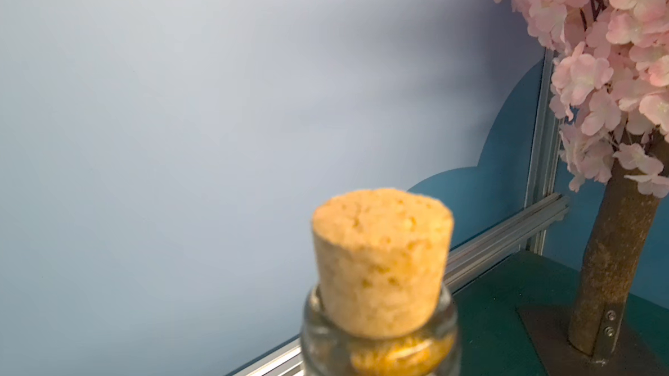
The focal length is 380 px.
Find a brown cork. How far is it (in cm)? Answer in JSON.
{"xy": [383, 232], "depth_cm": 5.8}
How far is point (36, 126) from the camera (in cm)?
23.8
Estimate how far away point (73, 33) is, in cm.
23.8
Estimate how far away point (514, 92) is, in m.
0.580
